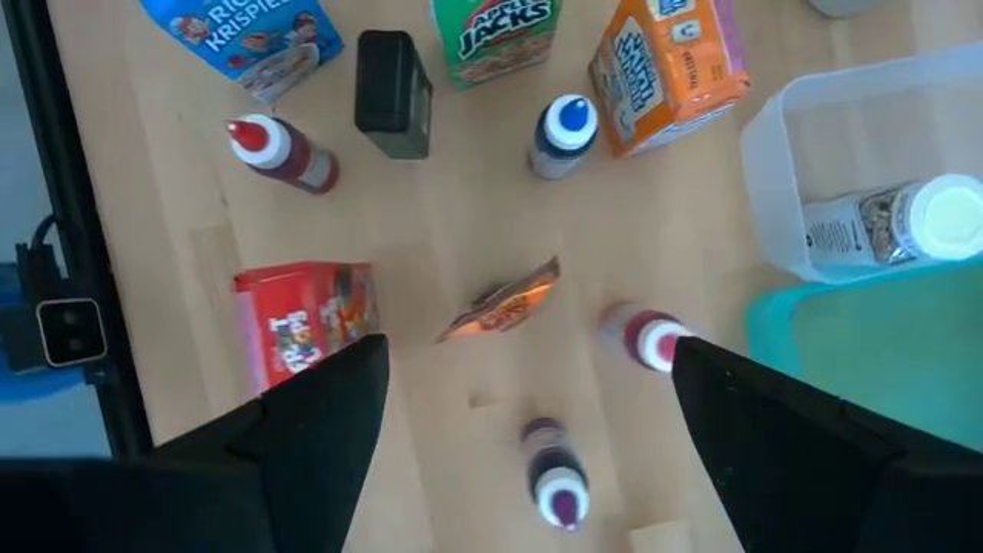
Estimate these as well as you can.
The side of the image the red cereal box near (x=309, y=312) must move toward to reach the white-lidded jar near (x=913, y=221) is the right.
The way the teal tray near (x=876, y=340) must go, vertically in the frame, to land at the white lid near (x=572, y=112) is up.
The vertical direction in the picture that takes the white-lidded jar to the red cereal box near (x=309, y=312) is down.
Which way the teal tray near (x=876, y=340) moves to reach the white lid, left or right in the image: left.
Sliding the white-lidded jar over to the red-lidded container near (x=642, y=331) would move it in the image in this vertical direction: down.
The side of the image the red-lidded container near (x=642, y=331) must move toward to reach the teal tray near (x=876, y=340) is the right.
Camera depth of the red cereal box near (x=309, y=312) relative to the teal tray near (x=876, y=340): closer.
